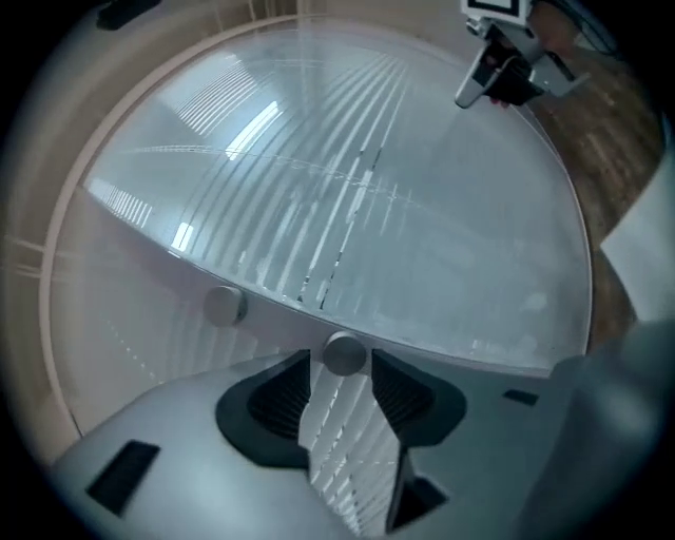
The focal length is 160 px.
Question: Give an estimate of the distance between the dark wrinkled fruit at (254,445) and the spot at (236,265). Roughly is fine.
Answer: This image doesn't seem to have a dark wrinkled fruit in it.

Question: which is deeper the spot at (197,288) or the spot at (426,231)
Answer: The spot at (426,231).

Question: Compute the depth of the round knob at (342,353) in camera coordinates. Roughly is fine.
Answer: About 108 mm.

